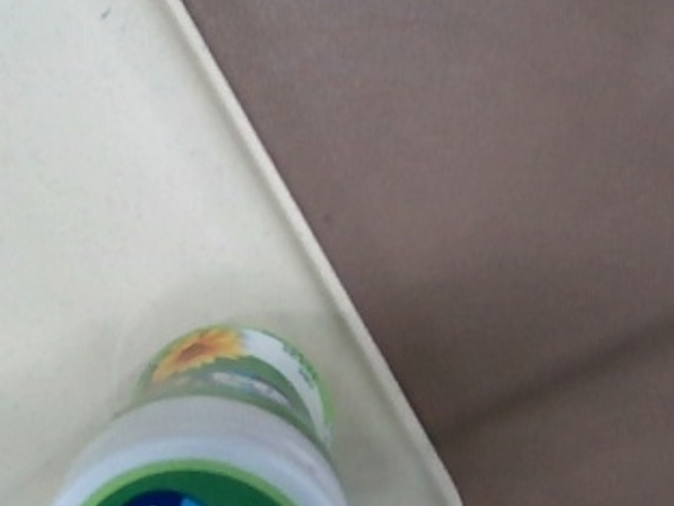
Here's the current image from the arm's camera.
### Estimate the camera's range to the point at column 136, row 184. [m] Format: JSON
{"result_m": 0.210}

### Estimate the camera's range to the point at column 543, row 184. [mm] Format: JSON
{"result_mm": 218}

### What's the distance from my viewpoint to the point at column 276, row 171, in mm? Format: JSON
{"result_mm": 214}

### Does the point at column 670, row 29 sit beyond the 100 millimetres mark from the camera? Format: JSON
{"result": true}

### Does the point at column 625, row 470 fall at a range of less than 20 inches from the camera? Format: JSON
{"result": true}

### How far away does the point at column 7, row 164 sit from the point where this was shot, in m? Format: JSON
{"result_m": 0.208}

